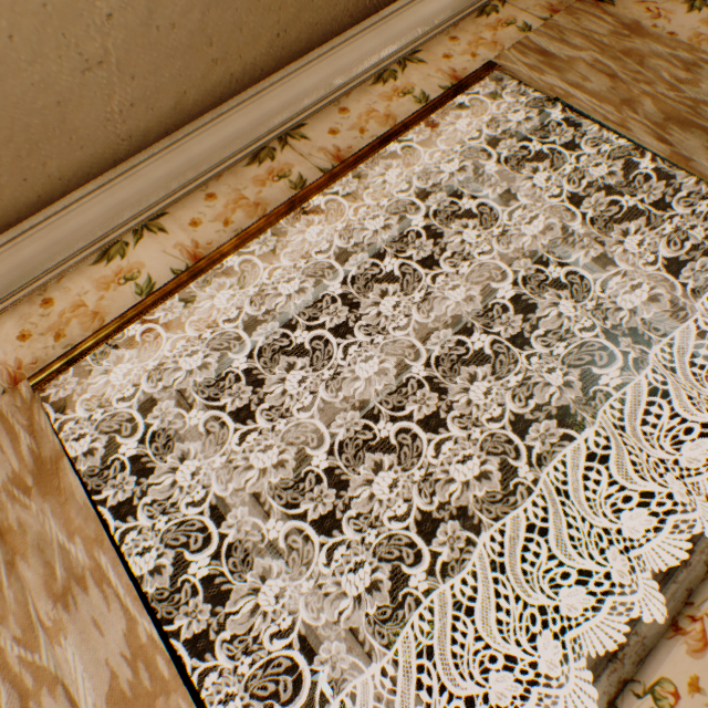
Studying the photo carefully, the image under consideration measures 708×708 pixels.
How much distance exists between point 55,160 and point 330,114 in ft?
3.99

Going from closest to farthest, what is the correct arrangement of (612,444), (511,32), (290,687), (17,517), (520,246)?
(17,517) → (520,246) → (511,32) → (612,444) → (290,687)

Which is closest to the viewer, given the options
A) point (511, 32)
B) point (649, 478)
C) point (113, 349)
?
point (113, 349)

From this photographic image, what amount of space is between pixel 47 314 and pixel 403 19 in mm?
2295

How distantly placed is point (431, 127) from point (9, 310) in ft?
6.69

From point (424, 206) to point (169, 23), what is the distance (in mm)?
1224

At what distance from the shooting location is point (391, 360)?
1.36 metres

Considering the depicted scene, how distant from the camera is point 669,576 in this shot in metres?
1.07

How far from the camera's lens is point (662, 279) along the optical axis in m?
1.43

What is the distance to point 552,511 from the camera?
13.7m

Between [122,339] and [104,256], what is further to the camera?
[104,256]

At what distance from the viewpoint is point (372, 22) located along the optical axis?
6.07ft

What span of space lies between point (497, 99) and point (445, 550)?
82.0 ft

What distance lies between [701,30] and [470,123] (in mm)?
1437

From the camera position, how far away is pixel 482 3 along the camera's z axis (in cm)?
203

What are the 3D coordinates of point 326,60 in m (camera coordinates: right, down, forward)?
(-0.14, -1.49, 1.80)

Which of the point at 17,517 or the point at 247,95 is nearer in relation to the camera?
the point at 17,517

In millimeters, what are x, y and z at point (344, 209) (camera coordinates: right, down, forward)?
(-42, -638, 1565)

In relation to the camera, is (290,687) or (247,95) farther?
(290,687)

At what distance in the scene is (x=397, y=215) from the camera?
1.65 m

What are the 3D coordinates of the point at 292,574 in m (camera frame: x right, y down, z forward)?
(-0.19, 0.70, 1.12)

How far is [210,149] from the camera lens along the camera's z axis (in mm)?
1661

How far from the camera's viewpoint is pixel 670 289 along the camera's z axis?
1414 mm
